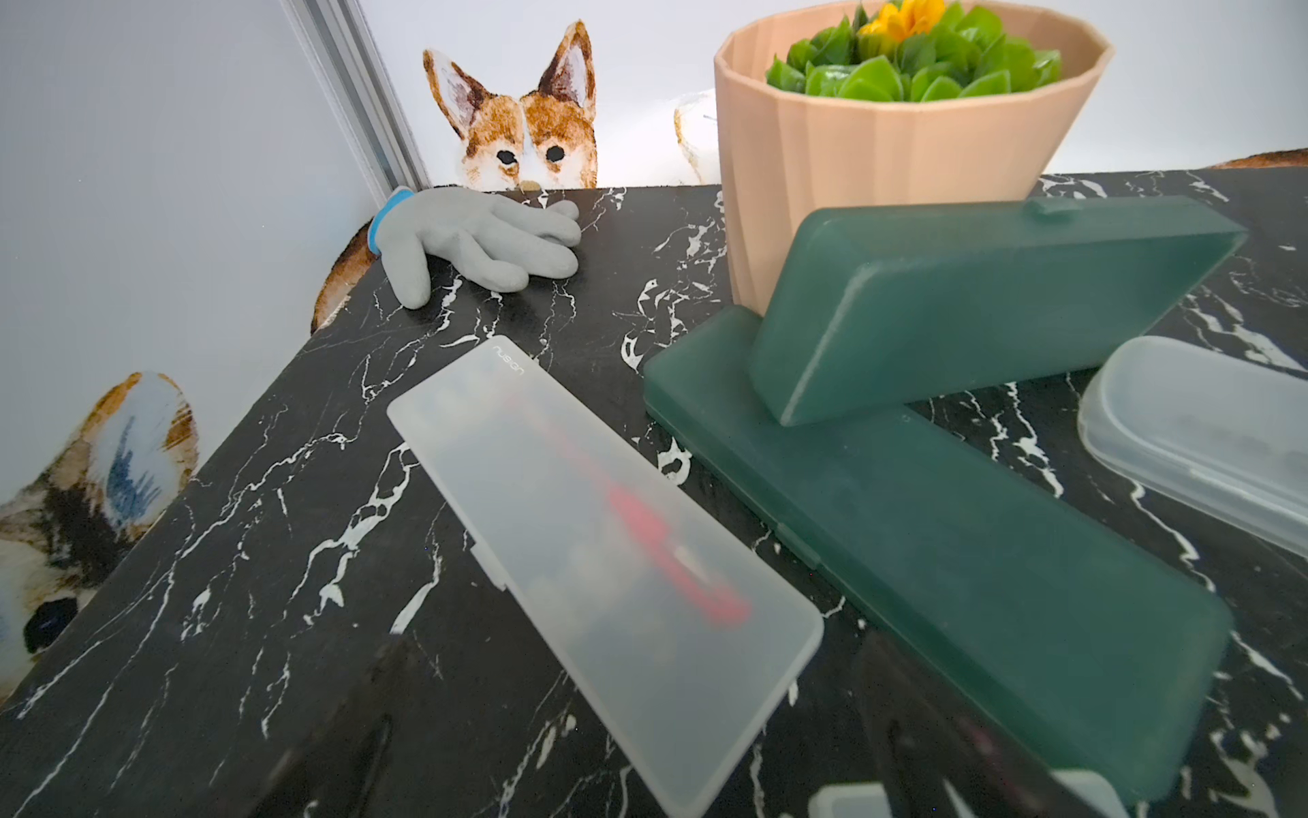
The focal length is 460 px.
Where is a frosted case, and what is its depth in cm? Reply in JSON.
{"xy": [603, 559], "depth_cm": 16.3}
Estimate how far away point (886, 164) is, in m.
0.15
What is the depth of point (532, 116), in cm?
39.8
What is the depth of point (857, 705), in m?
0.15
